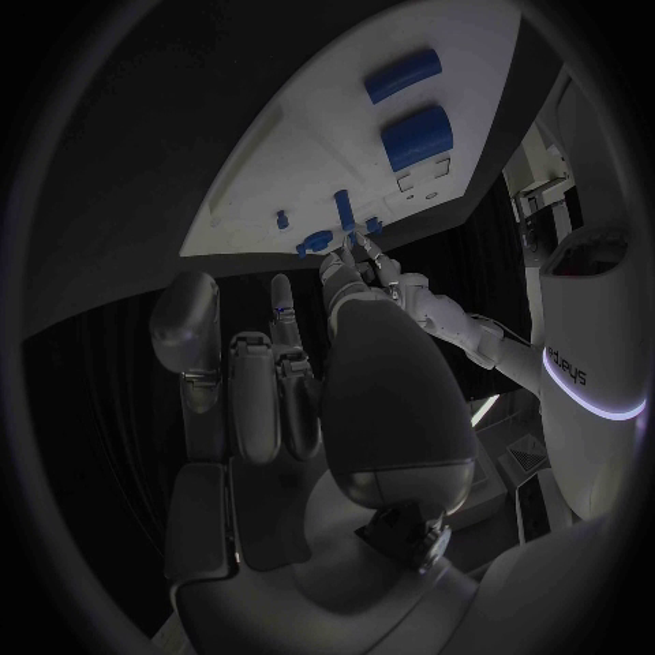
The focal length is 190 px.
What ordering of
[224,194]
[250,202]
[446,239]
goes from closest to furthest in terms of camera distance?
[224,194] → [250,202] → [446,239]

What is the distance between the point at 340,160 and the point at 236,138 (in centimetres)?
8.9

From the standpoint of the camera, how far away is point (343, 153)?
140mm

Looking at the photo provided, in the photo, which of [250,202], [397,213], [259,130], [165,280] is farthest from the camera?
[397,213]

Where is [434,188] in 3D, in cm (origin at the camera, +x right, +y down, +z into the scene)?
(18.0, -17.8, 23.3)

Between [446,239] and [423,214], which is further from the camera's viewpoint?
[446,239]

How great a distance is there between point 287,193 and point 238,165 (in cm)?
5.8

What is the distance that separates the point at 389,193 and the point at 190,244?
0.279 metres

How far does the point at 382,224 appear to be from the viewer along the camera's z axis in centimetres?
36.4

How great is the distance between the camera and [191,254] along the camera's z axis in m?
0.209

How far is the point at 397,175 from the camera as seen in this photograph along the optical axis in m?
0.167

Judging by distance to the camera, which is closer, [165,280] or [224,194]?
[224,194]

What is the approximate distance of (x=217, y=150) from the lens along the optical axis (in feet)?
0.326

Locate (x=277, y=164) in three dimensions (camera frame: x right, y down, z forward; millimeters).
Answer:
(-34, -98, 116)

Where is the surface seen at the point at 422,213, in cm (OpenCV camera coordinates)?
(23.5, -21.3, 36.6)

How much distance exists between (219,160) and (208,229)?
0.086 metres

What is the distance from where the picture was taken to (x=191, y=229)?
0.161 m

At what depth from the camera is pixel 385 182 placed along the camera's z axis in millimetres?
206

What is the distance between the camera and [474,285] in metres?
1.127

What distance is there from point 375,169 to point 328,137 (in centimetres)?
8.6

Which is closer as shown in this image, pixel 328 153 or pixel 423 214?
pixel 328 153

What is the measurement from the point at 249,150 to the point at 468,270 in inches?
62.13

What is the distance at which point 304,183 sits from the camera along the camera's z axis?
15.2cm
